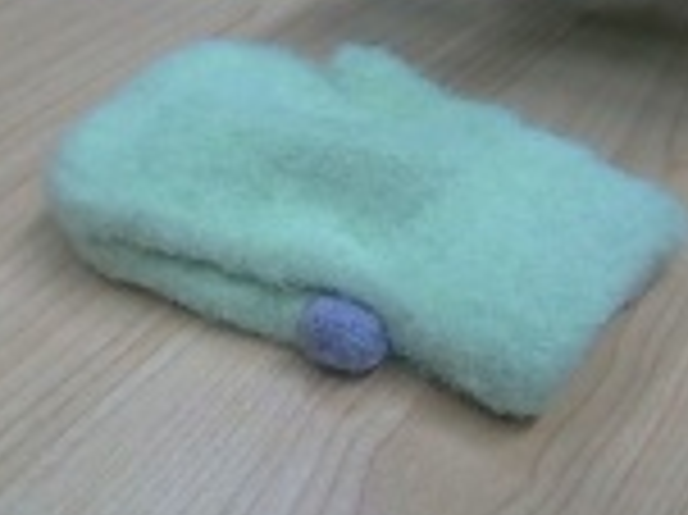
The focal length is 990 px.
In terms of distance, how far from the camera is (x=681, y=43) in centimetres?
28.0

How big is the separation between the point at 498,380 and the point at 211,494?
5.0cm

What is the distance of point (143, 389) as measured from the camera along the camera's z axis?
0.177 meters

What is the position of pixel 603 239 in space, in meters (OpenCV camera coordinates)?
(0.044, -0.004, 0.187)

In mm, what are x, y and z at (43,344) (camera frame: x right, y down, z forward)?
(-58, 17, 186)

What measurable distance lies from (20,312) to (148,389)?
0.035 m

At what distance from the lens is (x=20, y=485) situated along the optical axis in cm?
16.0

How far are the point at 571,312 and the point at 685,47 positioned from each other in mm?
135

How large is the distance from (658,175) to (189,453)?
125 millimetres

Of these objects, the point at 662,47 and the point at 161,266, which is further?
the point at 662,47

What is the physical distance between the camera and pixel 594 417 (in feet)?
0.584

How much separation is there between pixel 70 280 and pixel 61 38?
4.45 inches

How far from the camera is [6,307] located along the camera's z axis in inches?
7.60

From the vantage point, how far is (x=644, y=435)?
17.6 cm

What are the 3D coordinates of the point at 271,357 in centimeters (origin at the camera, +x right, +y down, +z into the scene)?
(-1.4, 1.8, 18.6)

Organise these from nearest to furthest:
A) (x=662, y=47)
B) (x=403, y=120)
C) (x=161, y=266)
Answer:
1. (x=161, y=266)
2. (x=403, y=120)
3. (x=662, y=47)

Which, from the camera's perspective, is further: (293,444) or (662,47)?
(662,47)

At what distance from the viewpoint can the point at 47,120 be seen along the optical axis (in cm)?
24.9

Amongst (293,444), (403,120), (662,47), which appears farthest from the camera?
(662,47)

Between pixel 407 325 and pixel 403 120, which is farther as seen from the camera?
pixel 403 120

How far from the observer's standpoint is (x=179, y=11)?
0.298 meters

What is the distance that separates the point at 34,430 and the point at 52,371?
1.4cm

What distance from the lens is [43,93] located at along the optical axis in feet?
0.853
